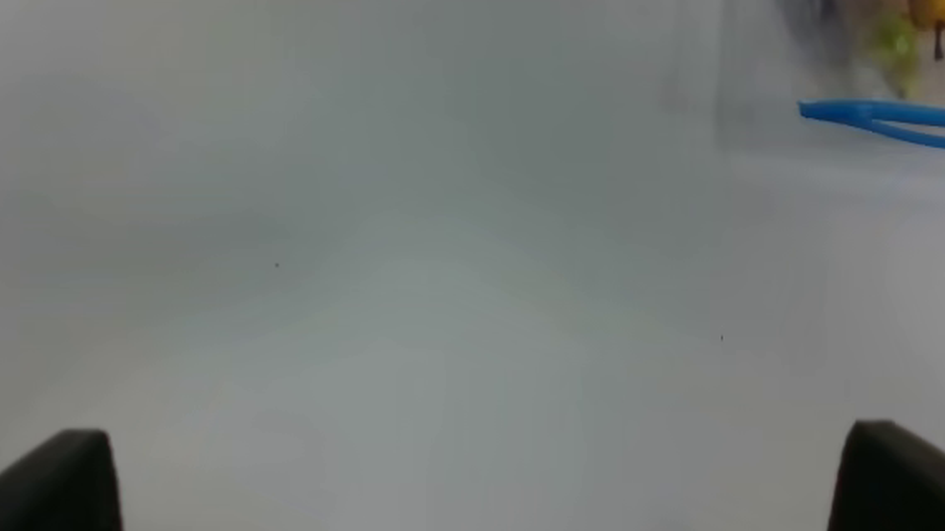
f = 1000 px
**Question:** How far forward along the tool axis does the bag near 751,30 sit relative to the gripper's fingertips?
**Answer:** approximately 41cm

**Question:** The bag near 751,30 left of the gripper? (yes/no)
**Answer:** no

